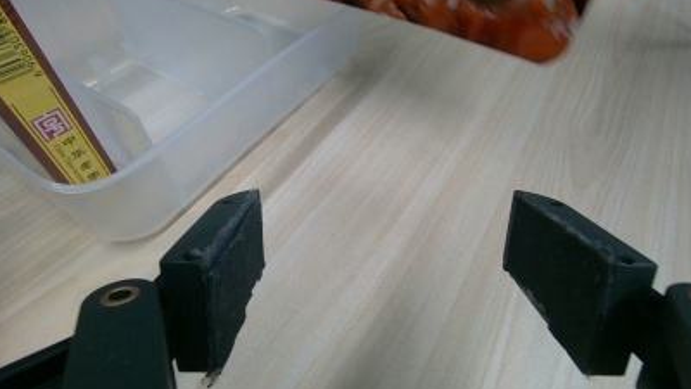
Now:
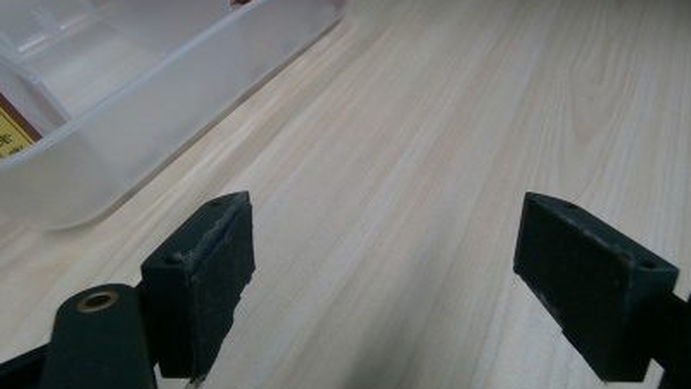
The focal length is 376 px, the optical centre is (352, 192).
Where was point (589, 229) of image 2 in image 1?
on the gripper
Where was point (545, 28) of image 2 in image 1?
[546, 83]
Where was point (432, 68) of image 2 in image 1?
[443, 117]
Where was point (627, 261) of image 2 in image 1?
on the gripper
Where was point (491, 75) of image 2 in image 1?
[496, 125]
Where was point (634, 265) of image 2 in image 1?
on the gripper
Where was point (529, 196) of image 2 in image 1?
on the gripper
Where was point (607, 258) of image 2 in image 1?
on the gripper
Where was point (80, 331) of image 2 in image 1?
on the gripper
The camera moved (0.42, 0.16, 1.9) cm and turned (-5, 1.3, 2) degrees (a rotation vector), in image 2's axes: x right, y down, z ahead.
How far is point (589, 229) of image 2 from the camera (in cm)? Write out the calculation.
In image 1: it moves with the camera, so can't triangulate
Depth ≈ 7.5 cm
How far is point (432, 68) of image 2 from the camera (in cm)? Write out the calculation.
In image 1: (443, 117)
Lens distortion: small
Corrected for the turn = (443, 117) rotated by (5, -1.3, -2) degrees = (433, 80)
Disparity in y = 80 - 68 = 12 px
Pixels from centre = 80 - 192 = -112 px
Depth = (focal length × move down - pixels from centre × move ahead) / disparity = (376 × 0.16 - (-112) × 1.9) / 12 = (60.16 - (-212.8)) / 12 = 272.96 / 12 = 22.7 cm
